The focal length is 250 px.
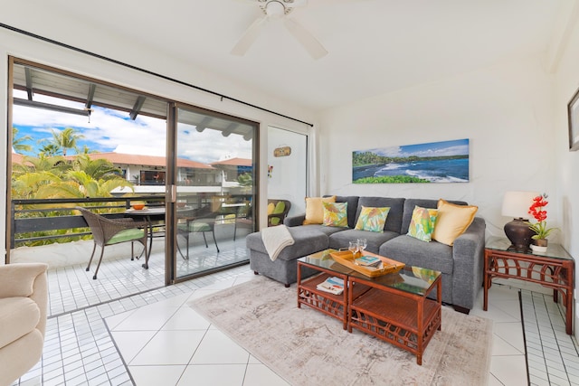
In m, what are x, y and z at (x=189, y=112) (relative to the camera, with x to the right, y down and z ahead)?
(-1.17, -0.94, 2.94)

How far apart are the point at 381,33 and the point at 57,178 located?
4739 millimetres

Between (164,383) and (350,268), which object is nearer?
(164,383)

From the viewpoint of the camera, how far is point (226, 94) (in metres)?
3.22

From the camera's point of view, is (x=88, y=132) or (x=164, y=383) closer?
(x=164, y=383)

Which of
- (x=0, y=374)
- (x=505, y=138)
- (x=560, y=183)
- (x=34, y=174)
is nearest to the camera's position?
(x=0, y=374)

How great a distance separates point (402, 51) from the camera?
2.58 metres

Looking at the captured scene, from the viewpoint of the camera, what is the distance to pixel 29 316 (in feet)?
4.18

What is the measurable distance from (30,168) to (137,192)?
1681mm

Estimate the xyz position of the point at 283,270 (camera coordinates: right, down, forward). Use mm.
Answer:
(-63, 831, 2680)

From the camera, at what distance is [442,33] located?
2.29 meters

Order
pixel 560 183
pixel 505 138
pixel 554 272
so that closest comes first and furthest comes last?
pixel 554 272 < pixel 560 183 < pixel 505 138

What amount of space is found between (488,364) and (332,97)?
11.6 feet

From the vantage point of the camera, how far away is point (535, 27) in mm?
2193

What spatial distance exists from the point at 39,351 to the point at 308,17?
284 cm

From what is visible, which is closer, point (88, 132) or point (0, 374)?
point (0, 374)

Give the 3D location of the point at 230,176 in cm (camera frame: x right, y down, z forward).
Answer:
(-79, -22, 334)

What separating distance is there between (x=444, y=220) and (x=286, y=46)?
2376 millimetres

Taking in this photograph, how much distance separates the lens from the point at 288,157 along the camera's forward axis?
432cm

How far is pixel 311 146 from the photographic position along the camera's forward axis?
453cm

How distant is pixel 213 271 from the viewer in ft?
10.3

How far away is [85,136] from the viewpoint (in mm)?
4992

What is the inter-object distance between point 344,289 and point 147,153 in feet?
18.8
